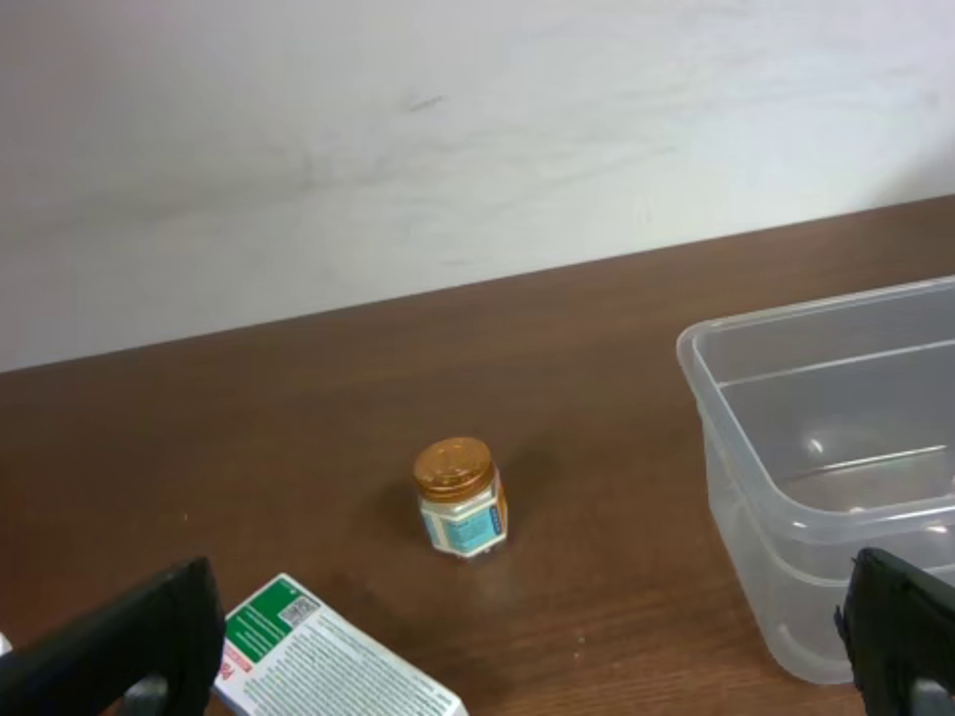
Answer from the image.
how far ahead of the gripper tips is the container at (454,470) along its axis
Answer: 18.7 cm.
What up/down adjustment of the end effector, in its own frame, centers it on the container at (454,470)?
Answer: Down 11.4 cm.
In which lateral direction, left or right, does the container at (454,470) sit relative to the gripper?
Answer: Left.
